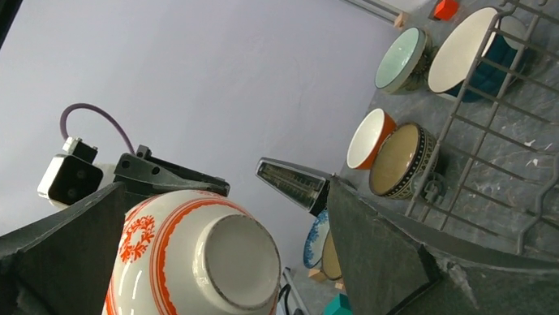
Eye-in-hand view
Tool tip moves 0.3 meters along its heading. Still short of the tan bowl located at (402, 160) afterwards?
No
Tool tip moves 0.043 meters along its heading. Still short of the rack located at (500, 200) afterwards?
Yes
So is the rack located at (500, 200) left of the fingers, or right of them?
Right
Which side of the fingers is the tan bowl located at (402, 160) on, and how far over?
0.229 meters to the right
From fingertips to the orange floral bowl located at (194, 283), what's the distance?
0.053 meters
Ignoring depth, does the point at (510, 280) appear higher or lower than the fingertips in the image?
Lower
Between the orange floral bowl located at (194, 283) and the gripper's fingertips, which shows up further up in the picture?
The gripper's fingertips
